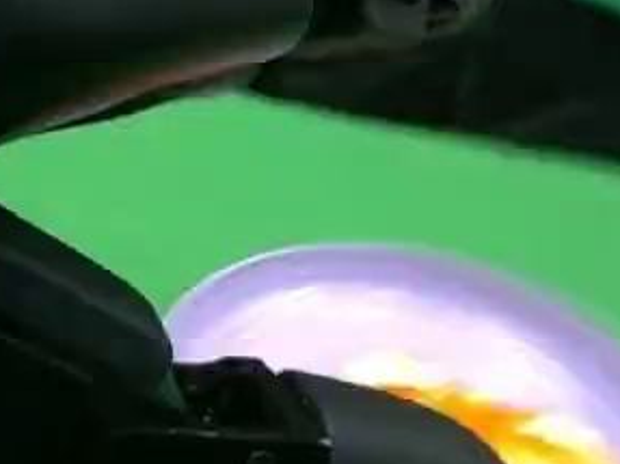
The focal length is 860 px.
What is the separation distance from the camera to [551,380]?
1.116 feet

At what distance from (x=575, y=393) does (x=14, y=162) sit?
0.290 m

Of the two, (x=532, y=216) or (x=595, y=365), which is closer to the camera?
(x=595, y=365)

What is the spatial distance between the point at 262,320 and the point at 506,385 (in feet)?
0.330

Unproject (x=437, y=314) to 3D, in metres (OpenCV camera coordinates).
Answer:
(0.054, 0.035, 0.363)

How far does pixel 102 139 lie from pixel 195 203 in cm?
8.0

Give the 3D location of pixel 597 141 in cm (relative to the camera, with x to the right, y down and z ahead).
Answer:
(34.1, -10.8, 101.0)

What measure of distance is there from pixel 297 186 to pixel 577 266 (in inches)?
6.30

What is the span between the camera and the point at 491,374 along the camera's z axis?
1.113 feet

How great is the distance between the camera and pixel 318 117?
0.579m

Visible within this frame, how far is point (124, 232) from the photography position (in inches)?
15.51

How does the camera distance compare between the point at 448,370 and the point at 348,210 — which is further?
the point at 348,210

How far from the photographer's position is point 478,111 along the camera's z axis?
101.1cm

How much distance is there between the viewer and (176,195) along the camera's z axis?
0.436m

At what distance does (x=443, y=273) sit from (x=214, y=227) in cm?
11.6

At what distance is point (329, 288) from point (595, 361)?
0.112m

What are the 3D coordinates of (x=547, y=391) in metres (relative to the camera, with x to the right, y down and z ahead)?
(0.095, 0.064, 0.335)

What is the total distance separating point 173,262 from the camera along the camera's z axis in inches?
14.96

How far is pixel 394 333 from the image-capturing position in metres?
0.349

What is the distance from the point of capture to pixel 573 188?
1.855ft

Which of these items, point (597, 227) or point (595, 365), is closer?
point (595, 365)
